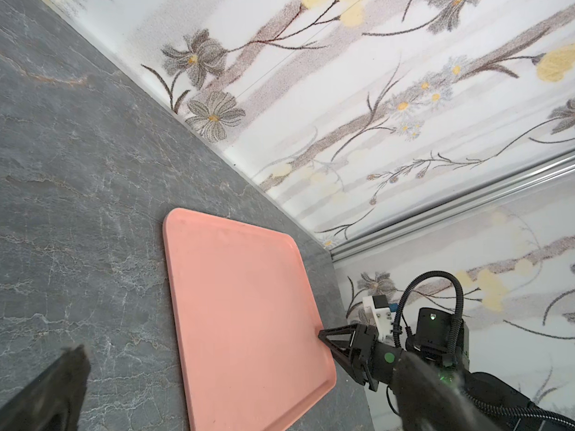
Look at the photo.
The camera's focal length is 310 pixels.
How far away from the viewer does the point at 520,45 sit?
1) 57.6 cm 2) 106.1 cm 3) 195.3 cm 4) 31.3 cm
1
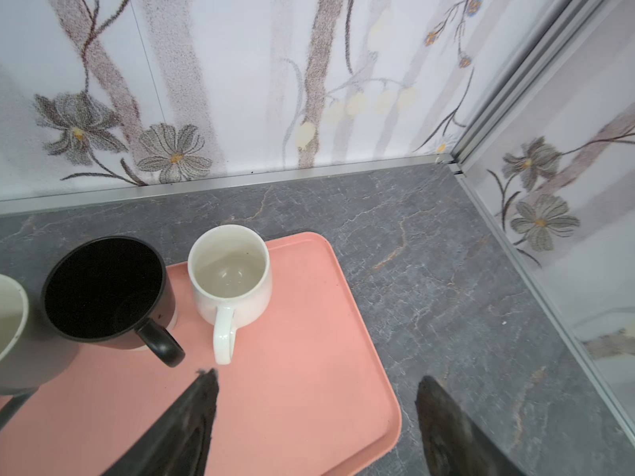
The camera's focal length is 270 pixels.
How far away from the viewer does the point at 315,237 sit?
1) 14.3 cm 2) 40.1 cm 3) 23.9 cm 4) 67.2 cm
2
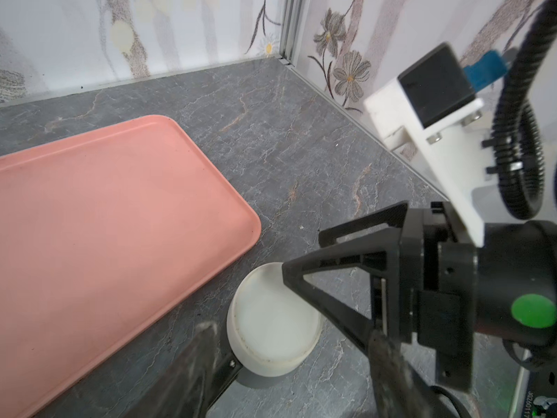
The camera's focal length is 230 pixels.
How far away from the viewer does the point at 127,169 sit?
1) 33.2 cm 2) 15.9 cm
1
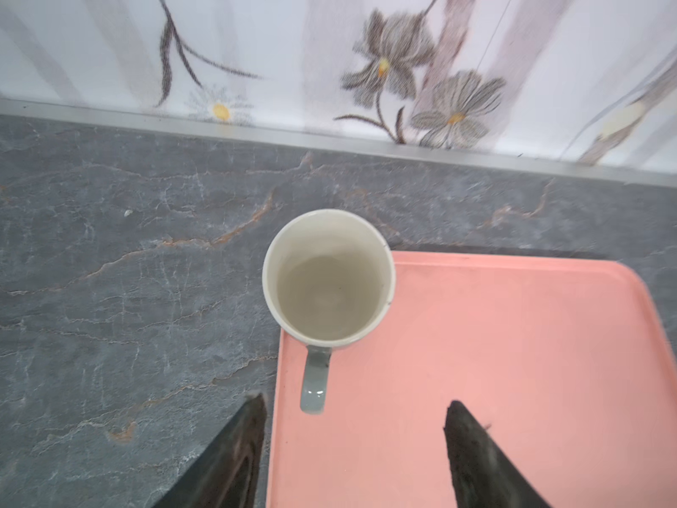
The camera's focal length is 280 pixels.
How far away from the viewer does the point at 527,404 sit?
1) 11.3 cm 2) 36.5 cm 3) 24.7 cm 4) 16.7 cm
3
